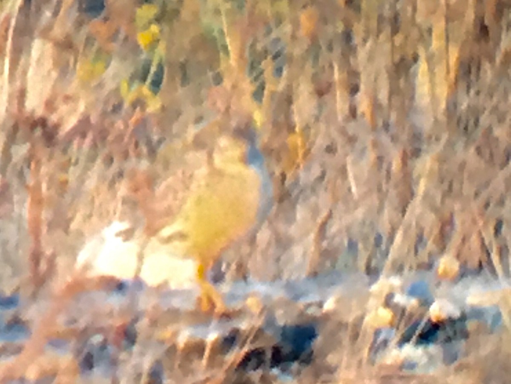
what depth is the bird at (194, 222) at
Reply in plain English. The estimated depth of the bird at (194, 222) from the camera is 102.7 cm.
